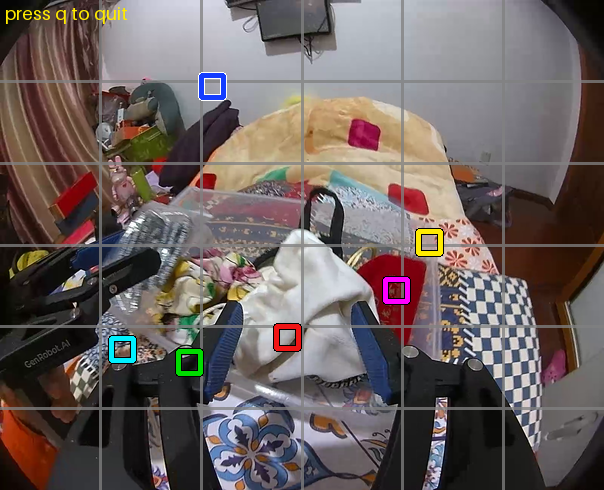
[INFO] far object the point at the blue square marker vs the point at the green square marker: the point at the blue square marker
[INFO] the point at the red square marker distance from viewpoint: 4.6 inches
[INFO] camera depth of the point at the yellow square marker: 6.5 inches
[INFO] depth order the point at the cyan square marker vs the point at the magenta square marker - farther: the point at the cyan square marker
